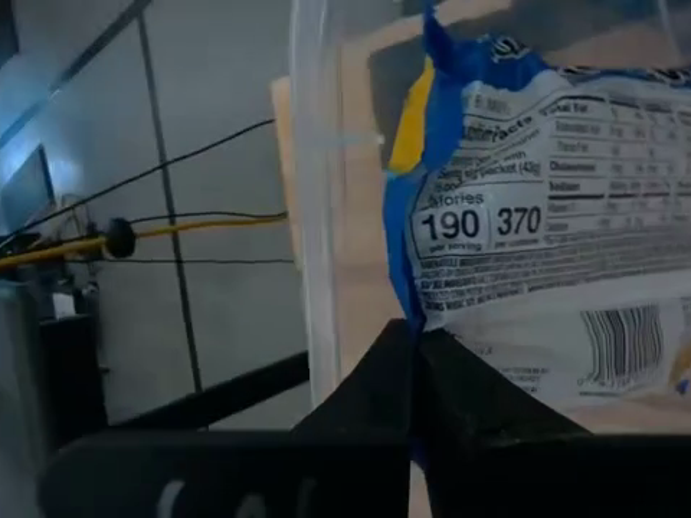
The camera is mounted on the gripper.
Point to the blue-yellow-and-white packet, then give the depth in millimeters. column 559, row 216, 111mm
